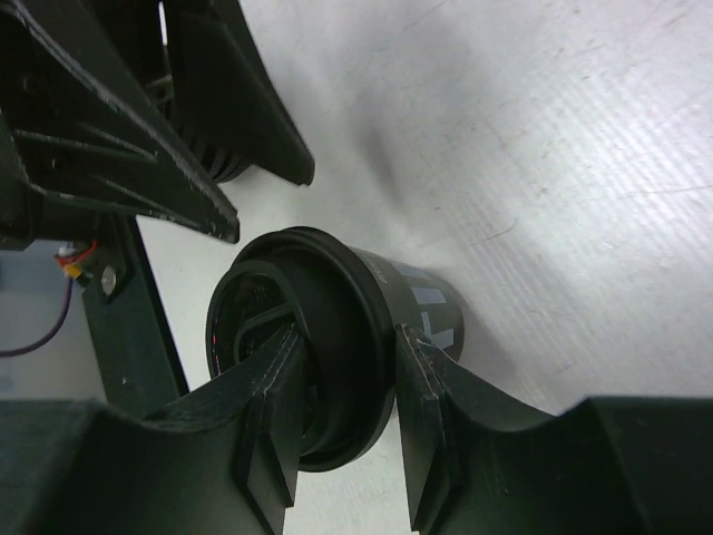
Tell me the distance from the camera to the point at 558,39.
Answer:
Roughly 199 millimetres.
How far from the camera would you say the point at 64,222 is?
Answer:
Roughly 445 millimetres.
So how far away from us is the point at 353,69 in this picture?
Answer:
Roughly 273 millimetres.
